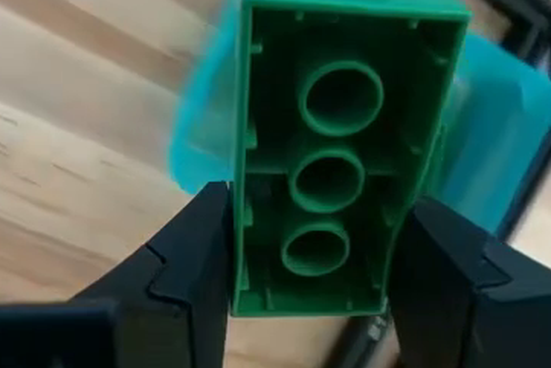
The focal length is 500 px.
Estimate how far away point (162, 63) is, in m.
0.272
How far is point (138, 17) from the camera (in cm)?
26.4
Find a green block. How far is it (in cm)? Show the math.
Location: (348, 45)
Opposite edges: (235, 138), (433, 153)
Apparent size = sqrt((433 - 235)**2 + (153 - 138)**2) = 199 px
Physical size ~ 3.2 cm
Depth = focal length * physical size / apparent size = 500 * 3.2 / 199 = 8.0 cm
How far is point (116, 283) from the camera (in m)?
0.063
